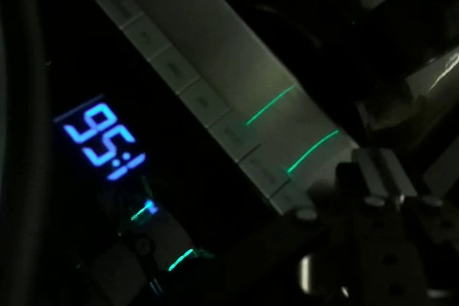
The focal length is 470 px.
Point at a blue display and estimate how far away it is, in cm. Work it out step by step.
Location: (107, 142)
Edges: (78, 107), (128, 171)
Span in the image = √((128 − 78)² + (171 − 107)²) = 81 px
Real span ≈ 2.7 cm
Distance = focal length × real span ÷ span in the image = 470 × 2.7 ÷ 81 = 15.7 cm
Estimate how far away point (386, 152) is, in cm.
16.7
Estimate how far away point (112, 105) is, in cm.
16.0
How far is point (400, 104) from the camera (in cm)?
25.9
